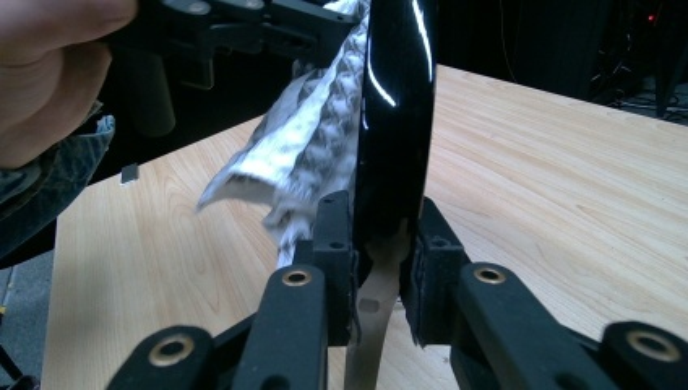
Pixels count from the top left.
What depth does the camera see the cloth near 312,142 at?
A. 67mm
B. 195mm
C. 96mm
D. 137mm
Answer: D. 137mm
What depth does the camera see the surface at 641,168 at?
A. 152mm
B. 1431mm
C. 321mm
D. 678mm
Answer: C. 321mm
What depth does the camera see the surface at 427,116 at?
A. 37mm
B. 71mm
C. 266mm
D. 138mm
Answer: B. 71mm
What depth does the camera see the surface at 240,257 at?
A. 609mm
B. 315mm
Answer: B. 315mm
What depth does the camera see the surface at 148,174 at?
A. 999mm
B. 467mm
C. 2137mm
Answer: B. 467mm
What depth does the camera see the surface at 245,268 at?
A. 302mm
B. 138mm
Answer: A. 302mm
